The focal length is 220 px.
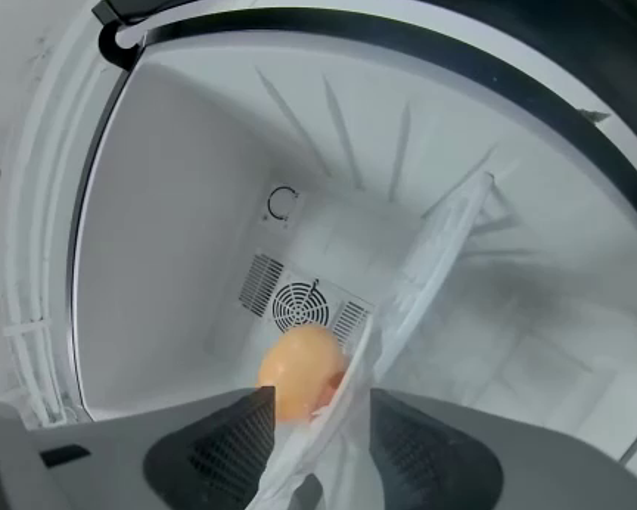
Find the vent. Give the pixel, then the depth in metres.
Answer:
(301,301), 0.300 metres

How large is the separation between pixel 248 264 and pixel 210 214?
10.6 centimetres

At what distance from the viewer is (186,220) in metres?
0.209

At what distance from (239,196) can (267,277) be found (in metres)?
0.119

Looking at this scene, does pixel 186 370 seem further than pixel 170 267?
Yes

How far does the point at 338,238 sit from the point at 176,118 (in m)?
0.215

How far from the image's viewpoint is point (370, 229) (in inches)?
10.71

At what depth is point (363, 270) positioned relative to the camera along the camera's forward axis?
0.277 metres

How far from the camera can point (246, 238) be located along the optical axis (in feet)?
1.006

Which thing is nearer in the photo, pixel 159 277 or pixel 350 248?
pixel 159 277

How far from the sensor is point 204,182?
0.208 m

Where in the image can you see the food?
(301, 369)

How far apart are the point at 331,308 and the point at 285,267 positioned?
0.085m

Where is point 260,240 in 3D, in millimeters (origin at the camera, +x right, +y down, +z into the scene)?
(-83, -21, 316)

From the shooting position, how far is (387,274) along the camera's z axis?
0.879 ft

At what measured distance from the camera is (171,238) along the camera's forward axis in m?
0.200

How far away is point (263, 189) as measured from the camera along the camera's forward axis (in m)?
0.290

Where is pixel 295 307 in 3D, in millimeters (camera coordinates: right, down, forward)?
(-32, 72, 302)
